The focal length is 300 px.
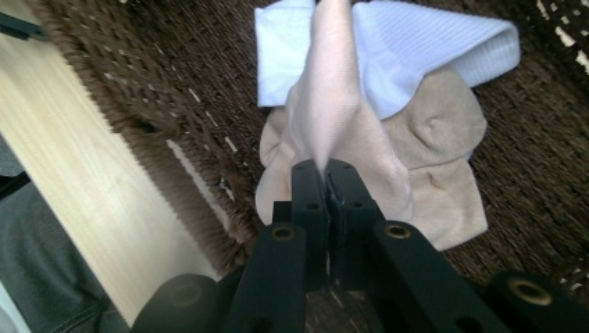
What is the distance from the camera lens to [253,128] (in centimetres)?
24.6

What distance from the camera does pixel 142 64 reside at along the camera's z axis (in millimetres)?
198

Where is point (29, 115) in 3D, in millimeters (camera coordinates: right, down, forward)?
(-248, -47, 282)

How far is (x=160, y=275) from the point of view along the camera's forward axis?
25.9cm

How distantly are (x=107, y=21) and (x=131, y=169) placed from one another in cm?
12.1

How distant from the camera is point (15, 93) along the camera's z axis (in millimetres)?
284

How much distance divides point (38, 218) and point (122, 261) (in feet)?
0.600

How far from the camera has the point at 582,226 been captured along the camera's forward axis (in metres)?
0.212

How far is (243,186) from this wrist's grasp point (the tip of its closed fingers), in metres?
0.109

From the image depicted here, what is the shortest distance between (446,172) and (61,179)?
0.324 meters

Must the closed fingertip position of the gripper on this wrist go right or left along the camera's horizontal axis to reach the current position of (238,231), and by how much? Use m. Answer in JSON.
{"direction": "left", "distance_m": 0.040}

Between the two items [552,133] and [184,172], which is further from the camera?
[552,133]

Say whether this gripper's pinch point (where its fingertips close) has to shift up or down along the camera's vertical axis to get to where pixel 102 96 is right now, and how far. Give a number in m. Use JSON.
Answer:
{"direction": "up", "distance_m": 0.040}

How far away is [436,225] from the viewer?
0.191 metres

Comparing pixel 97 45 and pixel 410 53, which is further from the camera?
pixel 410 53

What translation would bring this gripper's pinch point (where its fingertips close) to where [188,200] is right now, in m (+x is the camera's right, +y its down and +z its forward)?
(-0.060, 0.010, 0.034)

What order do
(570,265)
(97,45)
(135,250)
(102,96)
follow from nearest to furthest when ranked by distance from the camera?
1. (102,96)
2. (97,45)
3. (570,265)
4. (135,250)

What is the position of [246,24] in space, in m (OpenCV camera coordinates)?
(-0.039, -0.118, 0.249)

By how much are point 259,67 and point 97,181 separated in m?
0.178

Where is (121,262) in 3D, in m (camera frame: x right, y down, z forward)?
(-0.152, 0.086, 0.265)

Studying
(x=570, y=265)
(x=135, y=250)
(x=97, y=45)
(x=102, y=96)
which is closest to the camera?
(x=102, y=96)

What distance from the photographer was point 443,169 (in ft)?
0.657

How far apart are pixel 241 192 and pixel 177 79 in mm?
124

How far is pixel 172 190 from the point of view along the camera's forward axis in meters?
0.142

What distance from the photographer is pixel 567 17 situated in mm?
205

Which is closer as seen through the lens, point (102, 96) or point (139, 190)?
point (102, 96)

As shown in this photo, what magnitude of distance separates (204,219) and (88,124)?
20.1 cm
